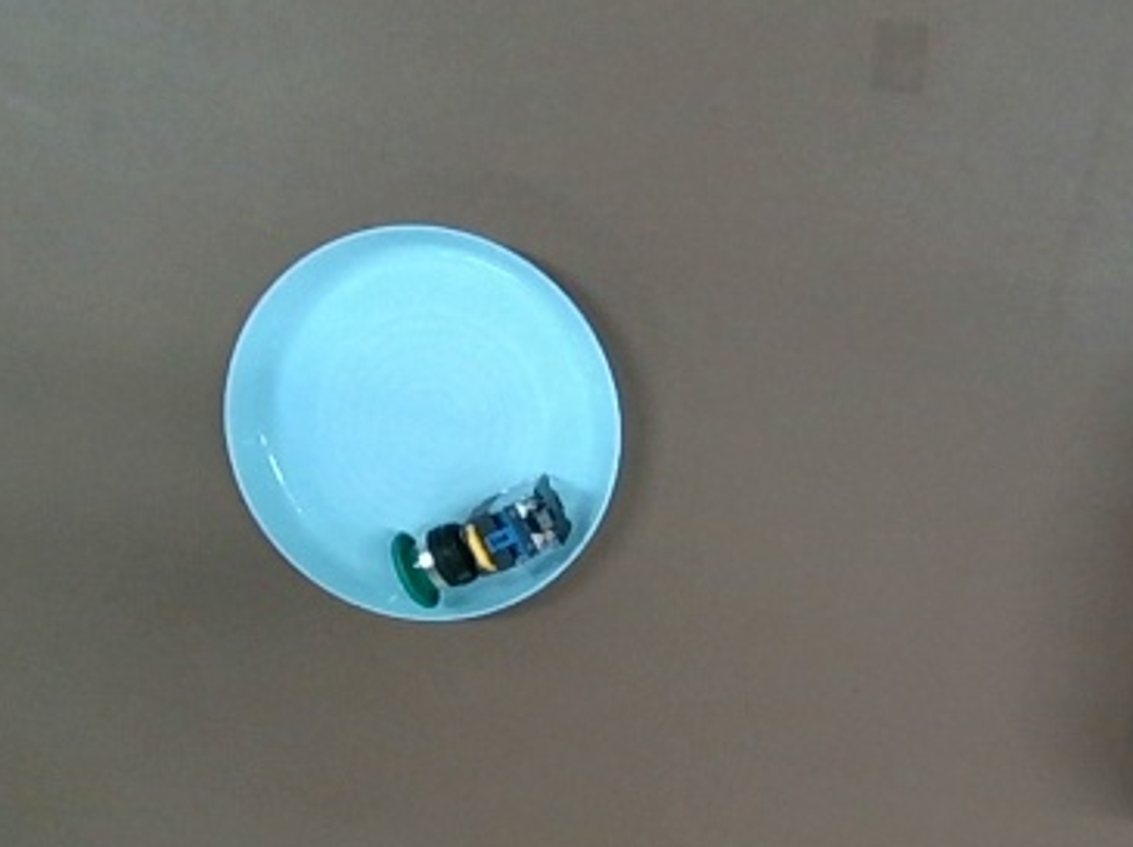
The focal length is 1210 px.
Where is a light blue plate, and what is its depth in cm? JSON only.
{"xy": [414, 376], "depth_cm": 56.9}
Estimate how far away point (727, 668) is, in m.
0.598
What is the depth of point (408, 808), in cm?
62.1
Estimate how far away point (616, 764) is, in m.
0.612
